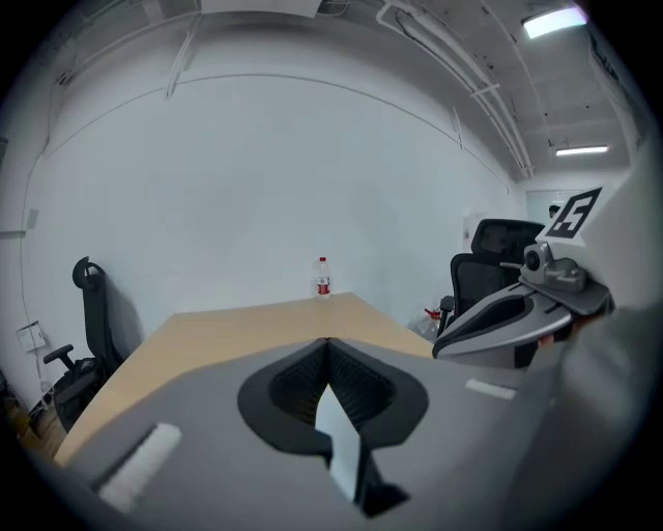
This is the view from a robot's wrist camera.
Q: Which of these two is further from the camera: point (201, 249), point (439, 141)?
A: point (439, 141)
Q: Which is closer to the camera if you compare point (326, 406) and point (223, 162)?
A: point (326, 406)
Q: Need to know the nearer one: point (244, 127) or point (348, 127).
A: point (244, 127)
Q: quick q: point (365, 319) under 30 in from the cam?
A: yes
